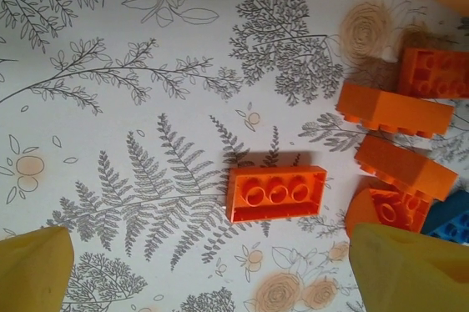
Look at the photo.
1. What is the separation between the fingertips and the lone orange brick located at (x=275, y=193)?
It's 12.3 cm.
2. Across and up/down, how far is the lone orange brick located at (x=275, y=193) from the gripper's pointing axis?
Move the gripper 4.3 cm right and 6.1 cm down.
